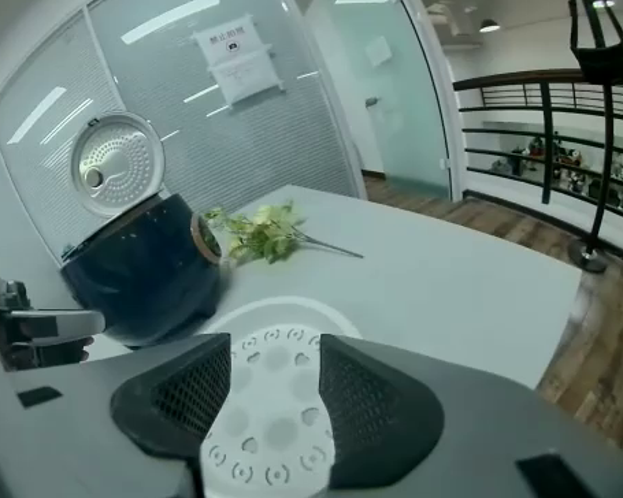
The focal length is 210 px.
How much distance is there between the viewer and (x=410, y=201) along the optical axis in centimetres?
197.9

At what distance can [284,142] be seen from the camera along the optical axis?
109.5 centimetres

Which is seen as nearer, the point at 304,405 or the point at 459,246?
the point at 304,405

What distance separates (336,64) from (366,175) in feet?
4.932

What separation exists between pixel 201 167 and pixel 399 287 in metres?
1.140

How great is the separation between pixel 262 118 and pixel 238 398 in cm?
121.4

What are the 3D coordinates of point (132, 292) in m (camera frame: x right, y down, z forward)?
(-0.247, 0.066, 0.222)

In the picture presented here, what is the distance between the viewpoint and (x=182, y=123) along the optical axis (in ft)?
2.809

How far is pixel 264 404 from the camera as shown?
18.4 cm

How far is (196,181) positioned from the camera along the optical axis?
101.5 cm

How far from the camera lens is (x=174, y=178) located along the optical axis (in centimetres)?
96.3

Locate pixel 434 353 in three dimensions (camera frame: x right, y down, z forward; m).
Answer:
(0.125, 0.103, 0.187)

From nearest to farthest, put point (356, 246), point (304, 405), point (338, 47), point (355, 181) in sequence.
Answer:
point (304, 405), point (356, 246), point (355, 181), point (338, 47)

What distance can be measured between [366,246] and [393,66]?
1884 mm

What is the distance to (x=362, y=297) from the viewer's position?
27.9cm

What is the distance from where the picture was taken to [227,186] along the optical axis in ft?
3.577

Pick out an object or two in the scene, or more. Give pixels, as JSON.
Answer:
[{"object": "tray", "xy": [267, 433]}]

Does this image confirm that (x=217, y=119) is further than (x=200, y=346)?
Yes
